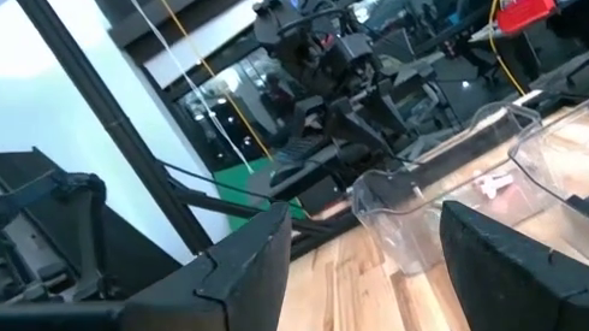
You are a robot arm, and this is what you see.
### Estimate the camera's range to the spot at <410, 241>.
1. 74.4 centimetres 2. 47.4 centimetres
2.

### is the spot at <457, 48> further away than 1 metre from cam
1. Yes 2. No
1.

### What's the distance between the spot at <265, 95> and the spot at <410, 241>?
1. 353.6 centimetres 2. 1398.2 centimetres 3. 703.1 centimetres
1.

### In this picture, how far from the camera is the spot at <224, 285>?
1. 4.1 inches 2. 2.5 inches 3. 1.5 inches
2.

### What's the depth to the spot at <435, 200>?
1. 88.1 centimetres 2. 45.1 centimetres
2.

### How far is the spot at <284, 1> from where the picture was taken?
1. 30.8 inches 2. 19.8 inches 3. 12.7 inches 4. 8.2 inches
2.

